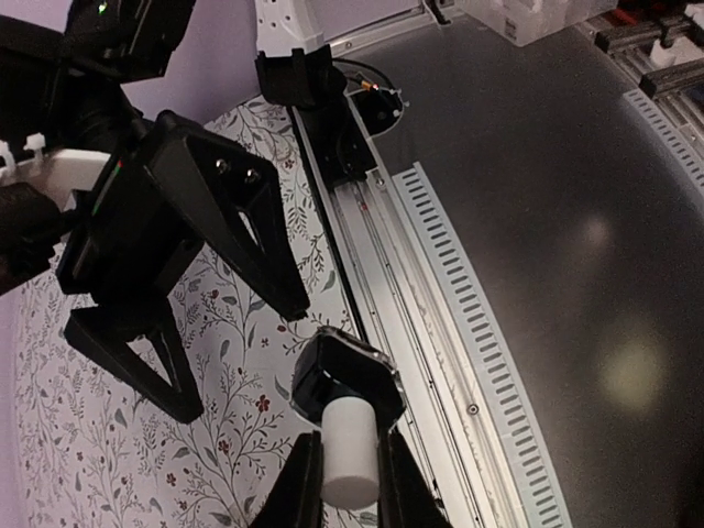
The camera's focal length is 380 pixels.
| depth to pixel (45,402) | 47.3 centimetres. |
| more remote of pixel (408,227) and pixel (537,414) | Pixel (408,227). |
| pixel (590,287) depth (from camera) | 33.3 centimetres. |
